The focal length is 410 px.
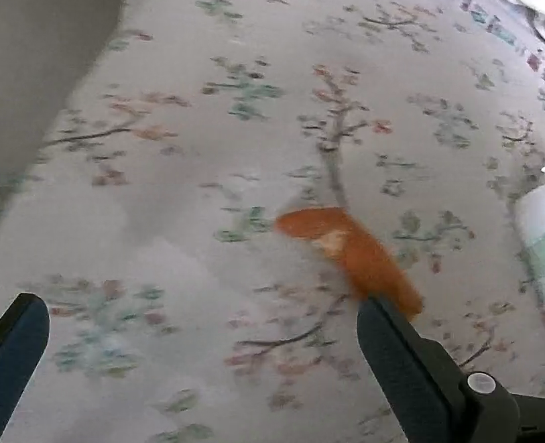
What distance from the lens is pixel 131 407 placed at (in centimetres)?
12.4

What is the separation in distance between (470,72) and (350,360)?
215 millimetres

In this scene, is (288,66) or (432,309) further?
(288,66)

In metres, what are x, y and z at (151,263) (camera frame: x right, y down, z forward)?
(-0.044, 0.016, 0.145)

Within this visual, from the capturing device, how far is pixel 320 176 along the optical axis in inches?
7.18

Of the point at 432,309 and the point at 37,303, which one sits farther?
the point at 432,309

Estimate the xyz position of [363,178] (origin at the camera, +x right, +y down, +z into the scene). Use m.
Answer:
(0.043, -0.019, 0.189)

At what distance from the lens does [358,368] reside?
0.505ft

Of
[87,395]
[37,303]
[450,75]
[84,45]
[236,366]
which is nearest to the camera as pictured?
[37,303]

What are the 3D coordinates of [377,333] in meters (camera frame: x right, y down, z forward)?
(0.028, 0.029, 0.102)

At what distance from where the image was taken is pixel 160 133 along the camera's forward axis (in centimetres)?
16.7

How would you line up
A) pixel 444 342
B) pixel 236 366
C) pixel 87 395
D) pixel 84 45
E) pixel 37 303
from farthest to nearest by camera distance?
1. pixel 84 45
2. pixel 444 342
3. pixel 236 366
4. pixel 87 395
5. pixel 37 303

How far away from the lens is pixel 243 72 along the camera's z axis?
193 mm

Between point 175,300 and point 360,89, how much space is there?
147 millimetres

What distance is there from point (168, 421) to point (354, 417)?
0.070 metres

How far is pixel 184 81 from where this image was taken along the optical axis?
0.593 ft

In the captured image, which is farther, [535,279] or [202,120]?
[535,279]

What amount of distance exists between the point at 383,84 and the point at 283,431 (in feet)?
0.601

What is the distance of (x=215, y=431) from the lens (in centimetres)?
13.0

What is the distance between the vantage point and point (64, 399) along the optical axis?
0.117 m

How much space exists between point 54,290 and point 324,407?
108 millimetres

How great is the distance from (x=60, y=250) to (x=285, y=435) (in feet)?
0.351

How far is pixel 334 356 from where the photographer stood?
15.3 cm
